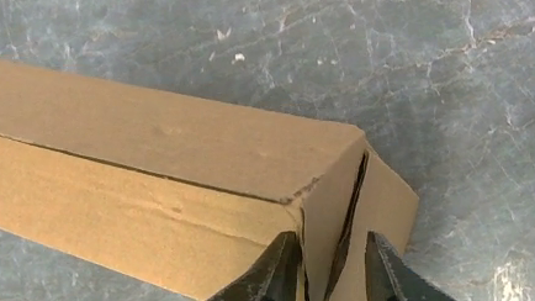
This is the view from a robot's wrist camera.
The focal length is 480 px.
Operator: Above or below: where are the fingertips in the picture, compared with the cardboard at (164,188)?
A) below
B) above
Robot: A
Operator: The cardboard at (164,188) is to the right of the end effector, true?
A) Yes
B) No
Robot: B
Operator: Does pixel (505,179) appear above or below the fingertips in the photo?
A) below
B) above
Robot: B
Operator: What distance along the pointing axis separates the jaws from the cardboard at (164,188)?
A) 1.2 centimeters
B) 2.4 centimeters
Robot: A
